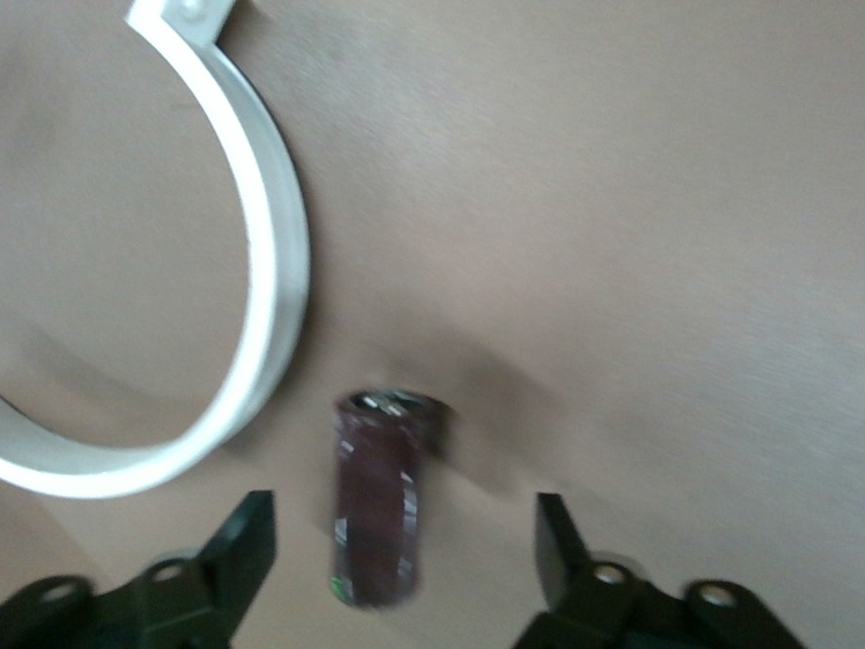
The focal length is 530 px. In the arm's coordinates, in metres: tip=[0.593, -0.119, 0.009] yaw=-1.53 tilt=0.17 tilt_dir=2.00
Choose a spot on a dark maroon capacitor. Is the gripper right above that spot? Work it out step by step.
Dark maroon capacitor: pixel (379, 500)
Where the gripper would land: (403, 528)
Offset right in the picture ≈ -0.006 m
Offset up in the picture ≈ 0.012 m
Picture right, in the arm's axes = (cos(yaw), sin(yaw)) = (cos(-1.53), sin(-1.53)) = (0.041, -0.999)
Picture up, in the arm's axes = (-sin(yaw), cos(yaw)) = (0.999, 0.041)
Move = offset right × picture right + offset up × picture up = -0.006 × (0.041, -0.999) + 0.012 × (0.999, 0.041) = (0.012, 0.006) m
Goal = tip + move = (0.593, -0.119) + (0.012, 0.006) = (0.605, -0.113) m
Length of the move = √(0.012² + 0.006²) = 0.013 m
Lined up (within 0.02 m)? 0.013 < 0.02, so yes
